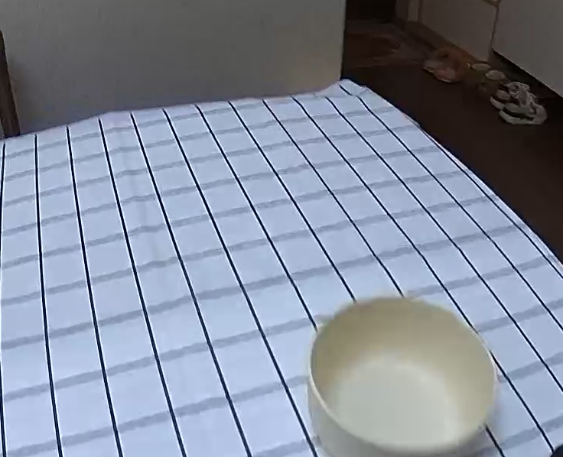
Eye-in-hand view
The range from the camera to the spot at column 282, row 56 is 135.4 cm.
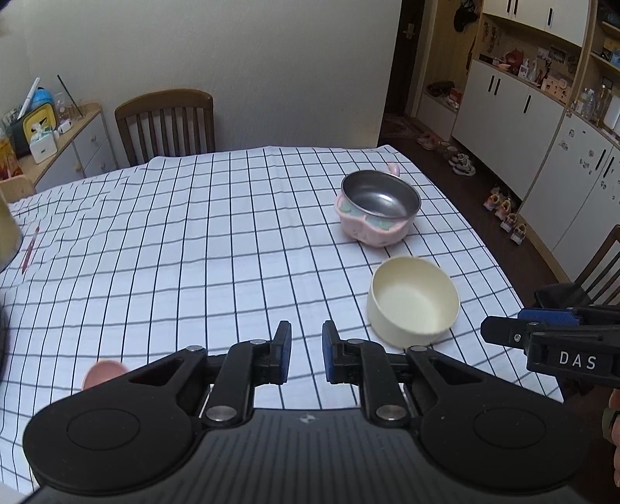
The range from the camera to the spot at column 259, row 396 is 27.7 cm.
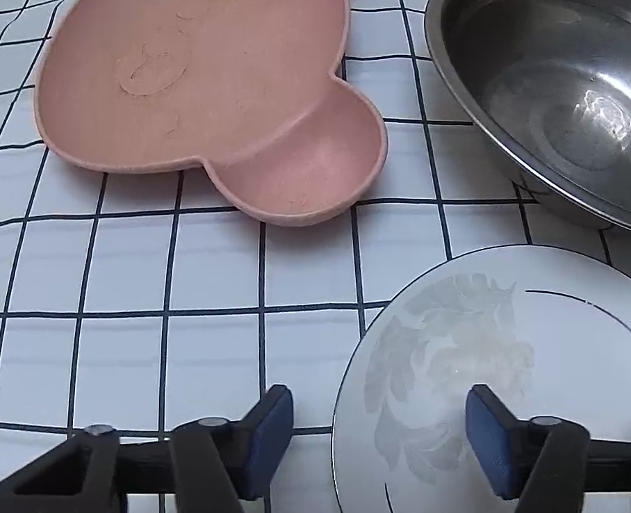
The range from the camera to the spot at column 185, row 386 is 18.2 cm.
